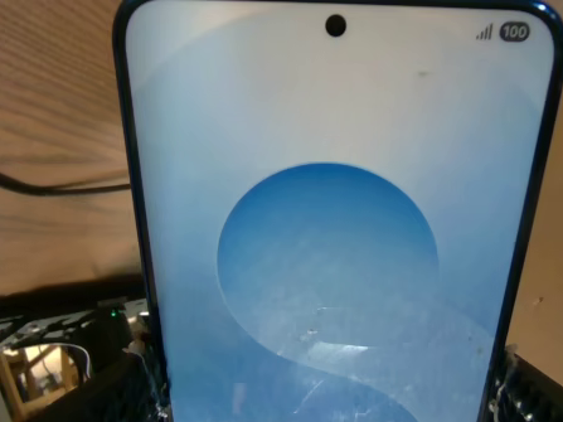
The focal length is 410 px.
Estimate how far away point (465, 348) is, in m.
0.089
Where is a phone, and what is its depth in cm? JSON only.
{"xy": [340, 121], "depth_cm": 7.4}
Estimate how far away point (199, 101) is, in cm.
7.3
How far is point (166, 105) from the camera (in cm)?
7.3
